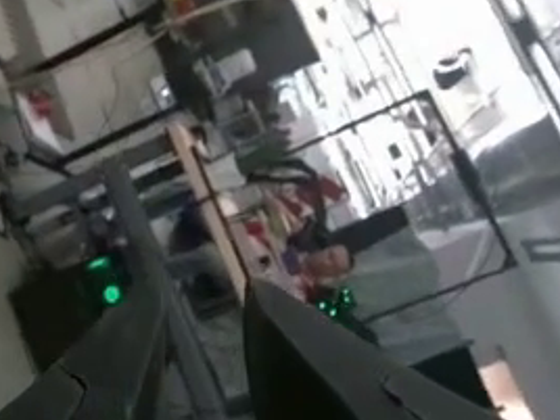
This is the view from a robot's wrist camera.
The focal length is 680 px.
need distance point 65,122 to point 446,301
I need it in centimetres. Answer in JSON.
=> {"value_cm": 227.5}
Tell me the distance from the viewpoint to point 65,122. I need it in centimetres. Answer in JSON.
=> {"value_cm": 341.5}
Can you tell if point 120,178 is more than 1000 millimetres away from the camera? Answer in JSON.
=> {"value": true}
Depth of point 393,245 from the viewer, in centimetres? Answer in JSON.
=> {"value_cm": 395.8}
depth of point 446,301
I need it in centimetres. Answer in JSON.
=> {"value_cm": 395.9}
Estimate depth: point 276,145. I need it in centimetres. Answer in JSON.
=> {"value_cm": 341.3}
